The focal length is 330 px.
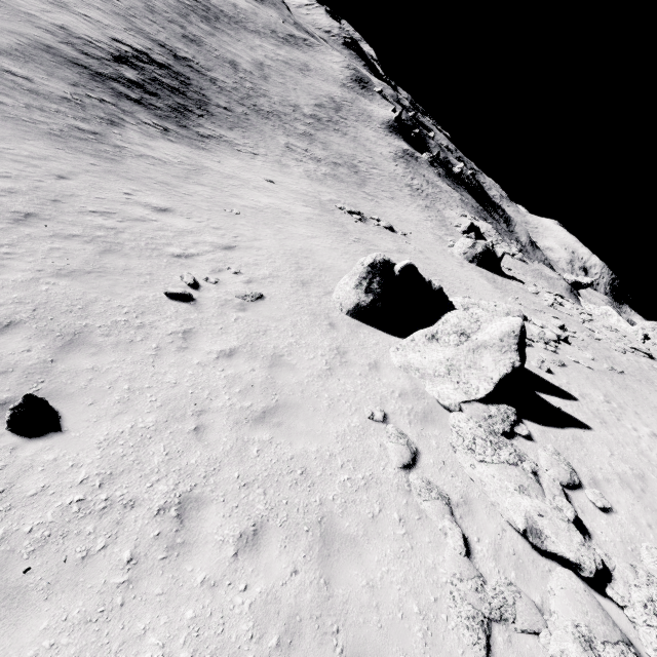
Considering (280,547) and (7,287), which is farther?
(7,287)

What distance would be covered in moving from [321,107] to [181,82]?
43747mm

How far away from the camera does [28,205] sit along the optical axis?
31.2 ft

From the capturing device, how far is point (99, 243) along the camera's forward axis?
966cm

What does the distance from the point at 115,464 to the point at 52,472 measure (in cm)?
75

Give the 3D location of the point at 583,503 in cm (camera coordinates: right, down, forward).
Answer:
(592, 406, 763)

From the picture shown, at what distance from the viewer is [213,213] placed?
15.7m

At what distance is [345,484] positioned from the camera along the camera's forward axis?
20.2ft

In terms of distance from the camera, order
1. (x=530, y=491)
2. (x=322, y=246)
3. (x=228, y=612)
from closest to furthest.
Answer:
(x=228, y=612) < (x=530, y=491) < (x=322, y=246)

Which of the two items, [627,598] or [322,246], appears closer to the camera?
[627,598]

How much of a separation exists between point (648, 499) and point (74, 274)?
15.4m

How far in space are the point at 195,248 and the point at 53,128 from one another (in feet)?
31.0

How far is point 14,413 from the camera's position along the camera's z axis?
490 cm

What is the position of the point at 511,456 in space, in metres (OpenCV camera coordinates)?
(4.23, 2.95, 7.58)

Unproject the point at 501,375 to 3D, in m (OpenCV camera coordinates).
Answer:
(5.04, 1.36, 9.56)

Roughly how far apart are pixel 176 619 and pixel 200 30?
7973 centimetres

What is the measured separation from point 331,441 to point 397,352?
4.54 metres

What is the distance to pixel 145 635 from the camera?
3752mm

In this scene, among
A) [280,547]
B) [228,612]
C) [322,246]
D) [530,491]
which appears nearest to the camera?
[228,612]

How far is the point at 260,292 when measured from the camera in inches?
436

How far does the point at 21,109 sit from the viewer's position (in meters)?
14.1

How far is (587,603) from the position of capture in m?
5.43

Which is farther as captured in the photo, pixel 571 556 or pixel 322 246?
pixel 322 246
